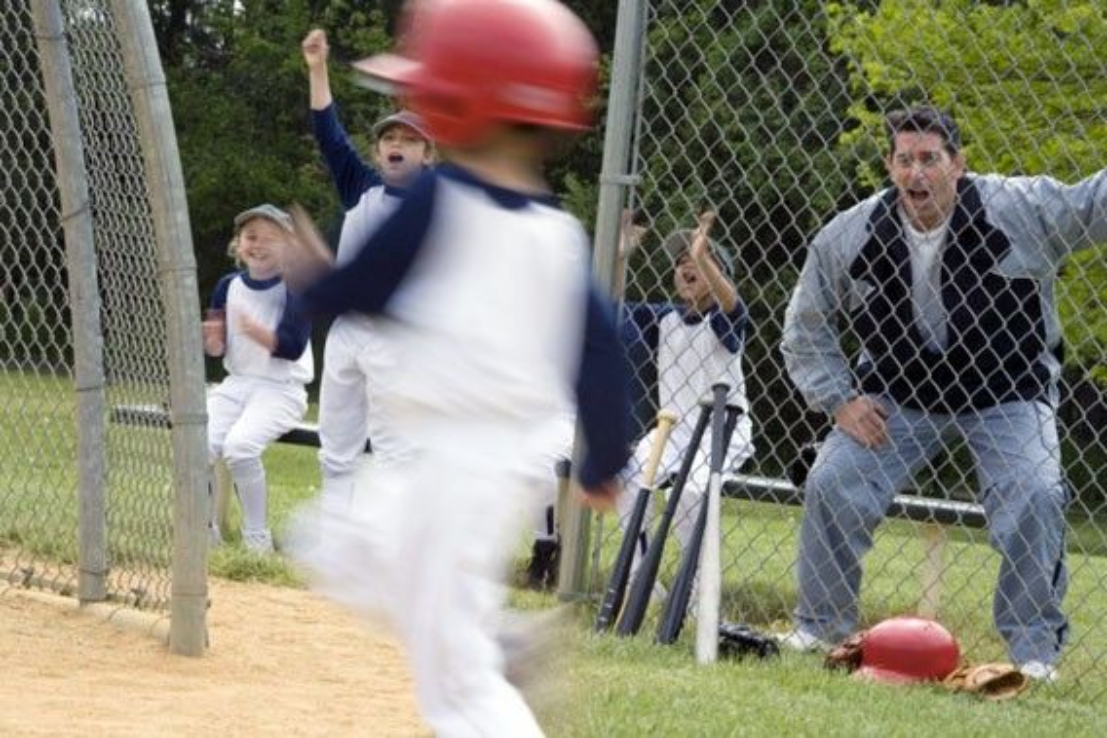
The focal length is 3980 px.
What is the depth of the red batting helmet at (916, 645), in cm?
1244.3
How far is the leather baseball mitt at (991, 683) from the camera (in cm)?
1212.2
